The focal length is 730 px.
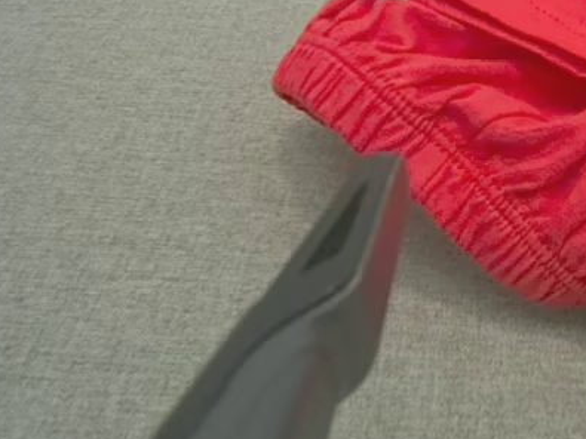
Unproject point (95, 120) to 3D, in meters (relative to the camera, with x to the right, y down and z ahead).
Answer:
(-0.060, -0.033, 0.259)

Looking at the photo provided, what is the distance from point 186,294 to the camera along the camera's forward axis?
20.5cm

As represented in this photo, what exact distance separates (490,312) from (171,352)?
0.078m

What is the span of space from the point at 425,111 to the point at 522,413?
0.247 ft

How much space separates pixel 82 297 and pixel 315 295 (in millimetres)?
139

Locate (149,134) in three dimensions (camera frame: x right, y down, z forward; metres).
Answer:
(-0.043, -0.028, 0.251)

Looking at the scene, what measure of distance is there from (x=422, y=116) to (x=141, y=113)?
4.56 inches

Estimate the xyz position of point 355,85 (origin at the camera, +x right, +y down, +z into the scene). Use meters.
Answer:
(0.015, -0.033, 0.180)

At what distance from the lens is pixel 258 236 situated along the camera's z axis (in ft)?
0.703

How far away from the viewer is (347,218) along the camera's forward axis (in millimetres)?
93

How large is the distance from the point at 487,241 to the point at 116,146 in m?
0.129

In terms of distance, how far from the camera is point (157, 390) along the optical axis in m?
0.188

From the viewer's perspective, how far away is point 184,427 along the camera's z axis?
2.85 inches

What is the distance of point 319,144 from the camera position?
0.237 metres

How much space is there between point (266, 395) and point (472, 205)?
107mm

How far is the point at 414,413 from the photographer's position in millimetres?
173

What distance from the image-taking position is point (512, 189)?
16.6cm

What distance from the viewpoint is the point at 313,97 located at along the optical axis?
0.188 meters
